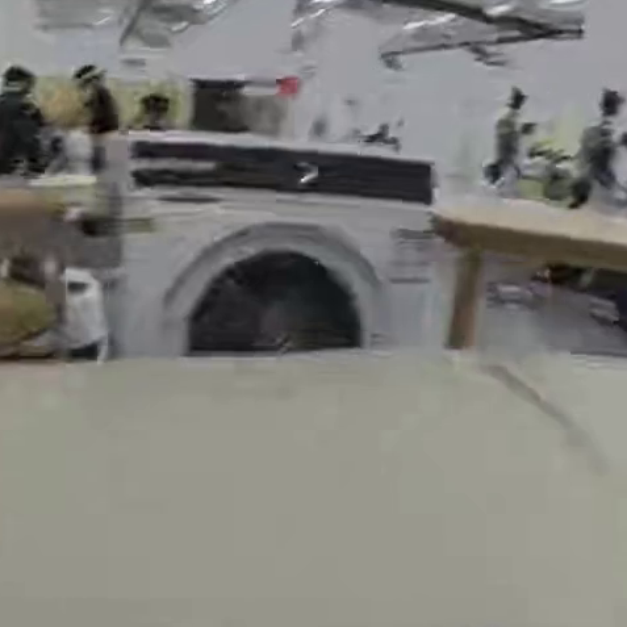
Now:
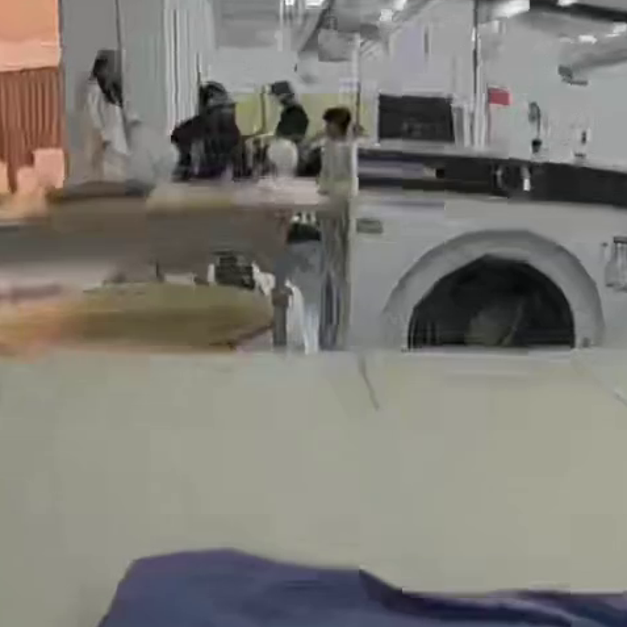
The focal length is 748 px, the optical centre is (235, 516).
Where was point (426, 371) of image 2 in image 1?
[197, 384]
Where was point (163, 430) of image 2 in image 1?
out of view
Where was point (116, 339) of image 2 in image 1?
out of view
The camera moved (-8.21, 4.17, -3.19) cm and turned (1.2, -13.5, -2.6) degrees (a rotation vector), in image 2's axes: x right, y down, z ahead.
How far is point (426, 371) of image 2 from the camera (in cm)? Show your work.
In image 1: (197, 384)
Lens distortion: too large to triangulate
Depth: about 89.0 cm
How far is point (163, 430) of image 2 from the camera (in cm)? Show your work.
In image 1: out of view, so can't triangulate
Depth: about 71.1 cm
